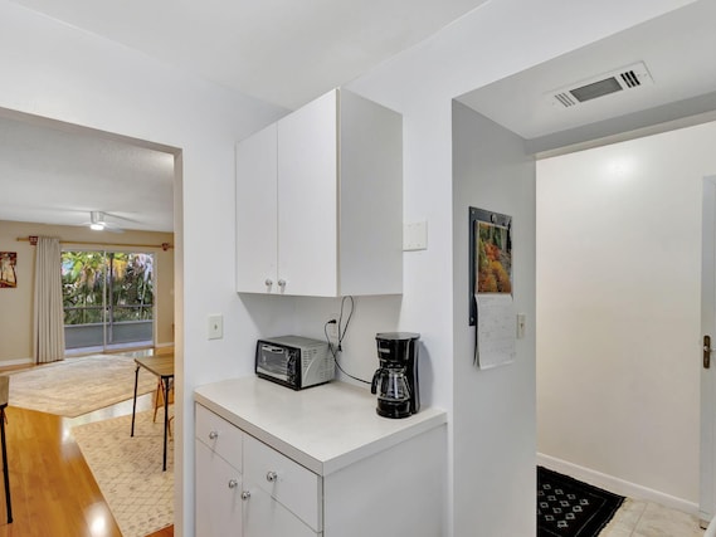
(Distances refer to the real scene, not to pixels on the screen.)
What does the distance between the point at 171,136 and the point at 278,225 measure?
2.21ft

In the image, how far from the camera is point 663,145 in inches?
96.3

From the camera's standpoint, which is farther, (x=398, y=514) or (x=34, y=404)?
(x=34, y=404)

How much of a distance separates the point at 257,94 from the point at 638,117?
1.79 m

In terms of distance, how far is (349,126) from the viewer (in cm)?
148

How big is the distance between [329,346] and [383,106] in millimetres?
1173

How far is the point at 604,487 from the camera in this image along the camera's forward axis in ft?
8.73

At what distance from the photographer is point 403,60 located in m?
1.74

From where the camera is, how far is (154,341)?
772 cm

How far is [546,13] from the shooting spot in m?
1.30

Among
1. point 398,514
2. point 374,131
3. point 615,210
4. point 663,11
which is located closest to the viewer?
point 663,11

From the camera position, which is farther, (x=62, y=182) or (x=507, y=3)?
(x=62, y=182)

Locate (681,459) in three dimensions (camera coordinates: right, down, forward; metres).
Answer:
(1.94, 1.15, 2.41)

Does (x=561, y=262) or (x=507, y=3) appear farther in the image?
(x=561, y=262)

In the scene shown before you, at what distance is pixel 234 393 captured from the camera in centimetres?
176

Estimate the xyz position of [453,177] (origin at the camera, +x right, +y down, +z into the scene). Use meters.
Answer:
(0.37, -0.36, 1.54)

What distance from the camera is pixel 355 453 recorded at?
1.19 meters

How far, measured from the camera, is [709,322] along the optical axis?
2.28m

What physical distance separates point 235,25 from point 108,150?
1.89 m

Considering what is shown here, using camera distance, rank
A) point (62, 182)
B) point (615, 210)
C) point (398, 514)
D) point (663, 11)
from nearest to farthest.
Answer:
point (663, 11), point (398, 514), point (615, 210), point (62, 182)

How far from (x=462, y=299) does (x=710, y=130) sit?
1989 mm

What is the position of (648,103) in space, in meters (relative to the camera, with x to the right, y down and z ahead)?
(1.15, -0.65, 1.58)

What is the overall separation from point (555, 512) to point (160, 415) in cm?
364
